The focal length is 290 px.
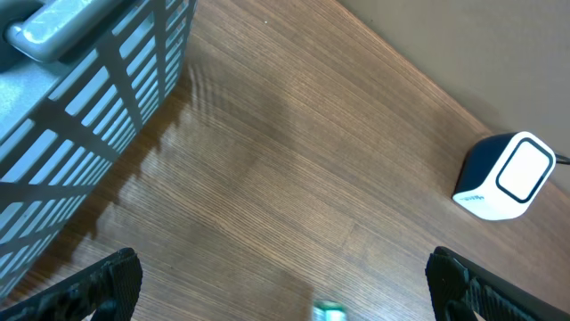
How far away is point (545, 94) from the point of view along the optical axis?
16.36 inches

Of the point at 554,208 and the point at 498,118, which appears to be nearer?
the point at 498,118

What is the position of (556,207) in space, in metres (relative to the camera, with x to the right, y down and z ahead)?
(0.513, 0.087, 0.542)

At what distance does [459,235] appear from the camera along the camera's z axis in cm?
45.9

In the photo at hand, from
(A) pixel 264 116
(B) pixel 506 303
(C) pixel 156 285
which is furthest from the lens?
(A) pixel 264 116

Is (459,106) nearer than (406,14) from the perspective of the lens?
No

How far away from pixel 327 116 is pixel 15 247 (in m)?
0.349

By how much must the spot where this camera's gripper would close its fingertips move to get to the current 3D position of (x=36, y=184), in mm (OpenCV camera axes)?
(-132, -22, 57)

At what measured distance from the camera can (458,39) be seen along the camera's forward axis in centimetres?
41.2

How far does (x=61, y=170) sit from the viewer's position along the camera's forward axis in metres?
0.173

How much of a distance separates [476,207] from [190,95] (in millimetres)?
454

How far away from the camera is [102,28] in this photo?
120mm

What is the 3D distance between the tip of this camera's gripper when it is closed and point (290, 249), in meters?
0.285

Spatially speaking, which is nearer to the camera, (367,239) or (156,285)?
(156,285)

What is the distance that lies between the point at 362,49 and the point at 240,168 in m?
0.269

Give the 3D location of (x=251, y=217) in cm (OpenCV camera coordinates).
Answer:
(-4.2, 6.9, 36.0)

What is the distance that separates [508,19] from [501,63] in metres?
0.073

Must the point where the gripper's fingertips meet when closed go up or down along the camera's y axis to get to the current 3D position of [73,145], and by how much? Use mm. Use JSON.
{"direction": "up", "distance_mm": 43}

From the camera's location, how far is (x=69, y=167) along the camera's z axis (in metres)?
0.181

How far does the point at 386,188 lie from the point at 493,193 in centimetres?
15.1

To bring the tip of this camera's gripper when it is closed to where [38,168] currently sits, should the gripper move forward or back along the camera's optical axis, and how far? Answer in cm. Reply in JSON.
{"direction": "forward", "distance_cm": 4.9}

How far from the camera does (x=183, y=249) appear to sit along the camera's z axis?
329 millimetres

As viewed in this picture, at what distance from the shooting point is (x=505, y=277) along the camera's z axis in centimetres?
47.7

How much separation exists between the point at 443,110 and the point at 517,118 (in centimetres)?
11.8

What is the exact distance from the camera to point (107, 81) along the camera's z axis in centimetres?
15.1

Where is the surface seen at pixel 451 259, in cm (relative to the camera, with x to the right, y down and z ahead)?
(4.8, 2.8, 8.2)

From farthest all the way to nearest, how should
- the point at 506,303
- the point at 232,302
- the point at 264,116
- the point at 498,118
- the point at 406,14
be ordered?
the point at 498,118
the point at 406,14
the point at 264,116
the point at 232,302
the point at 506,303
